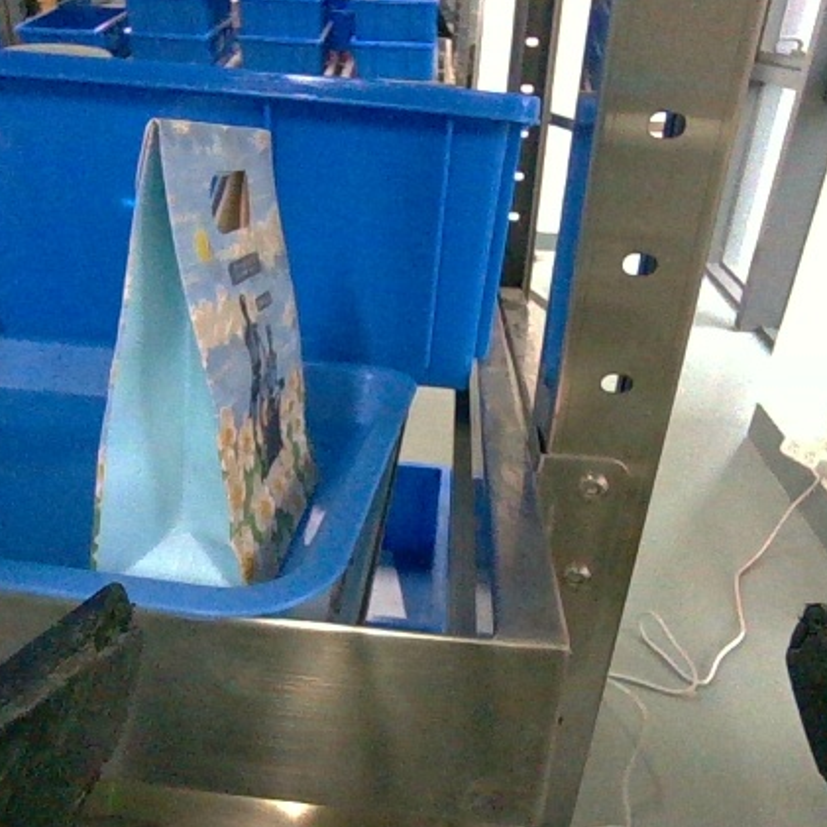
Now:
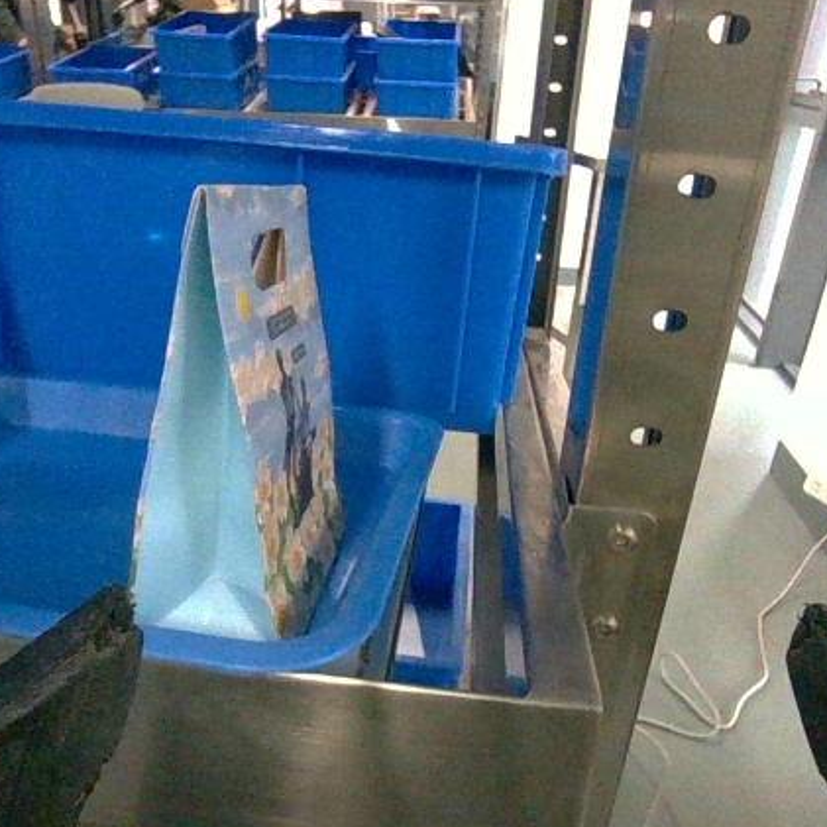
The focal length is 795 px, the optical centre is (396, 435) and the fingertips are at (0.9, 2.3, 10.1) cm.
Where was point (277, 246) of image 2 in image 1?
[240, 191]
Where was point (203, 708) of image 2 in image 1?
[170, 655]
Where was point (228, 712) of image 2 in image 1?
[196, 658]
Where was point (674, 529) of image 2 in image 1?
[646, 477]
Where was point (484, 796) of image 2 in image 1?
[456, 738]
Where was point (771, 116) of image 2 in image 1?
[741, 49]
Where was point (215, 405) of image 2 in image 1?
[175, 350]
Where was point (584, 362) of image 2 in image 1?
[555, 311]
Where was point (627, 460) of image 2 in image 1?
[598, 408]
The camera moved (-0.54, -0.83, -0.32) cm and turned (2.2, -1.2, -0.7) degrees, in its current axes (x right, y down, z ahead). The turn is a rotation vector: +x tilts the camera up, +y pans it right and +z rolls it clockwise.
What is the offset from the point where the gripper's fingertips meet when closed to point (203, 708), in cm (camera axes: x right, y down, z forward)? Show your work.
Same point in image 1: (170, 655)
Lens distortion: small
Without the rotation = (170, 655) rotated by (-2.2, 1.2, 0.7) degrees = (183, 684)
Disparity in y = 684 - 708 = -24 px
Pixels from centre = 684 - 435 = 249 px
Depth = (focal length * move down - pixels from centre * move ahead) / disparity = (795 * (-0.83) - 249 * (-0.32)) / (-24) = (-659.85 - (-79.68)) / (-24) = -580.17 / (-24) = 24.2 cm
Right of the camera = (x - centre x) * depth / focal length = (203 - 396) * 24.2 / 795 = -5.9 cm
Down from the camera = (y - centre y) * depth / focal length = (708 - 435) * 24.2 / 795 = 8.3 cm
Offset = (right, down, depth) - fingertips = (-5.9, 8.3, 24.2) - (0.9, 2.3, 10.1) = (-6.8, 6.0, 14.1) cm
Between the fingers? no
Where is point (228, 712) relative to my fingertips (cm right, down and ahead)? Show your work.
Same point in image 1: (196, 658)
Lens distortion: small
Without the rotation = (196, 658) rotated by (-2.2, 1.2, 0.7) degrees = (209, 688)
Disparity in y = 688 - 712 = -24 px
Pixels from centre = 688 - 435 = 253 px
Depth = (focal length * move down - pixels from centre * move ahead) / disparity = (795 * (-0.83) - 253 * (-0.32)) / (-24) = (-659.85 - (-80.96)) / (-24) = -578.89 / (-24) = 24.1 cm
Right of the camera = (x - centre x) * depth / focal length = (228 - 396) * 24.1 / 795 = -5.1 cm
Down from the camera = (y - centre y) * depth / focal length = (712 - 435) * 24.1 / 795 = 8.4 cm
Offset = (right, down, depth) - fingertips = (-5.1, 8.4, 24.1) - (0.9, 2.3, 10.1) = (-6.0, 6.1, 14.0) cm
Between the fingers? no
